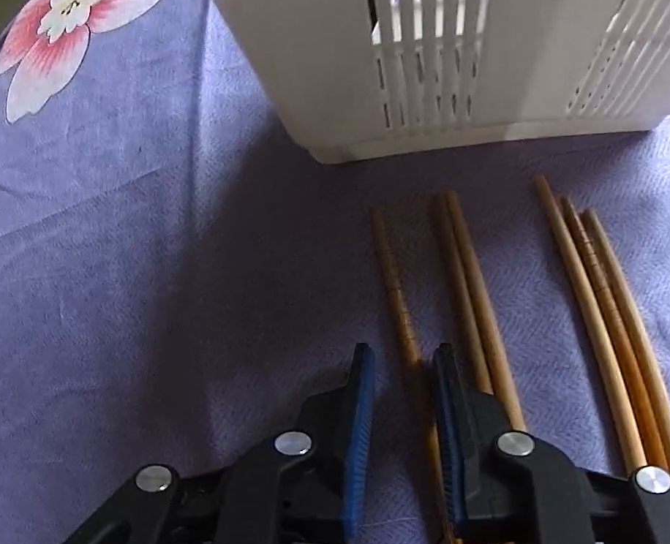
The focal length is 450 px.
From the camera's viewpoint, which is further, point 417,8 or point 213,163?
point 213,163

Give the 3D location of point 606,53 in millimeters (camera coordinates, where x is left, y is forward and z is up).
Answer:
(-66, 87, 55)

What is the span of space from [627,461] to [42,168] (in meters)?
0.269

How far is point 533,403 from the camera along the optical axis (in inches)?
4.82

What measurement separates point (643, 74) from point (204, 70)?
0.542 ft

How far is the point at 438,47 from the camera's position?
0.090 m

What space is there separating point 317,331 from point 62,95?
0.186m

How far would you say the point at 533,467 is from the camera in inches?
2.66

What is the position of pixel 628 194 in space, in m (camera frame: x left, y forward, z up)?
(-0.100, 0.129, 0.026)

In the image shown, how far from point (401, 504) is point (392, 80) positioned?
120 millimetres

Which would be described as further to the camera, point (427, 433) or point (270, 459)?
point (427, 433)

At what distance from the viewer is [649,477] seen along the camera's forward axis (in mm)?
59

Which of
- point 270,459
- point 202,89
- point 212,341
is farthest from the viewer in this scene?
point 202,89

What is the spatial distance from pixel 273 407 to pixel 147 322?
0.056m

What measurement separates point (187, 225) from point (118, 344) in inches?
2.04

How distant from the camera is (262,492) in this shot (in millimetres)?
69

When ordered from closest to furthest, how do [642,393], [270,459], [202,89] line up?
[270,459] → [642,393] → [202,89]

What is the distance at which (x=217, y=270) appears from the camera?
151mm

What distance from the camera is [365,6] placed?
7.6 centimetres

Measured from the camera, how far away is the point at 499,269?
13.3 cm

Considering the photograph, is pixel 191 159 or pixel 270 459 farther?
pixel 191 159

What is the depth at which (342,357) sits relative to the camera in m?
0.137

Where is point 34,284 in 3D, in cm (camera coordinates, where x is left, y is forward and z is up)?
(13.6, 16.9, -0.7)
